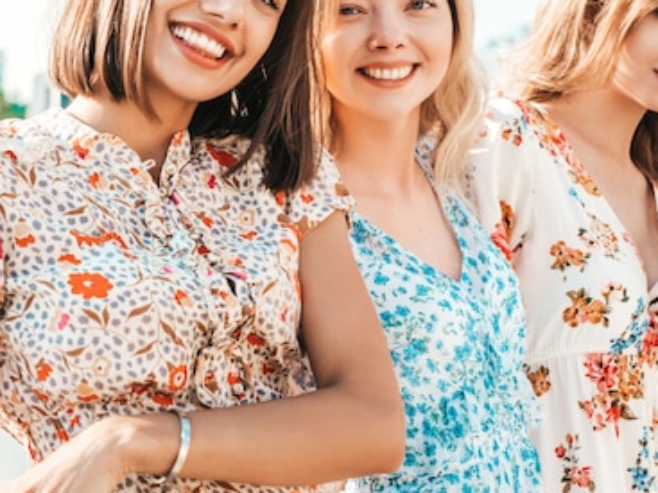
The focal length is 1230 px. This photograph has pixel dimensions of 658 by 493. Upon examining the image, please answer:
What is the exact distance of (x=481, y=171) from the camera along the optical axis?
2312mm

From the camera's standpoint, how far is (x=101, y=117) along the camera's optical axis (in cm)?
162

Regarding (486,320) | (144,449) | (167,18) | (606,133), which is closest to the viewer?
(144,449)

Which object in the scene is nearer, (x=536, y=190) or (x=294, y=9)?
(x=294, y=9)

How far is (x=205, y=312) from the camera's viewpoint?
57.4 inches

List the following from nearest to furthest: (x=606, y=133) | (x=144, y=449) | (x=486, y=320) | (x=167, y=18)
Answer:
(x=144, y=449)
(x=167, y=18)
(x=486, y=320)
(x=606, y=133)

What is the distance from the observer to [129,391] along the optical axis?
141cm

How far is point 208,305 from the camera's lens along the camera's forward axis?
4.80 ft

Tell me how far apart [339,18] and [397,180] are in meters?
0.30

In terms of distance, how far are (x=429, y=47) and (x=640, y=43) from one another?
2.10 ft

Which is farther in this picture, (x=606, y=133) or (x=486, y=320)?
(x=606, y=133)

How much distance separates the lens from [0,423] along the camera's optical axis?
150cm

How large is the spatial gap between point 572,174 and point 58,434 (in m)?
1.36

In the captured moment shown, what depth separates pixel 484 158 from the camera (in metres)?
2.32

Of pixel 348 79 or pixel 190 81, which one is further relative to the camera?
pixel 348 79

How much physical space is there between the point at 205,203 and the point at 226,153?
0.40 ft

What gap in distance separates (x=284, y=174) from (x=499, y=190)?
723mm

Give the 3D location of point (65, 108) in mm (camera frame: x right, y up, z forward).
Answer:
(-355, 186, 1659)

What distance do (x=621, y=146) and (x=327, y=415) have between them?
1.43m

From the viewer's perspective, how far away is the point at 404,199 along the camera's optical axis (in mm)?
2174

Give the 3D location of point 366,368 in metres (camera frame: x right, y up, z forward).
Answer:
(0.05, -0.16, 1.60)

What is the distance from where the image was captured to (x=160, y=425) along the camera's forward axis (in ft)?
4.41

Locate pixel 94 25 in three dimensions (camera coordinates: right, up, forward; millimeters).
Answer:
(-309, 290, 1618)
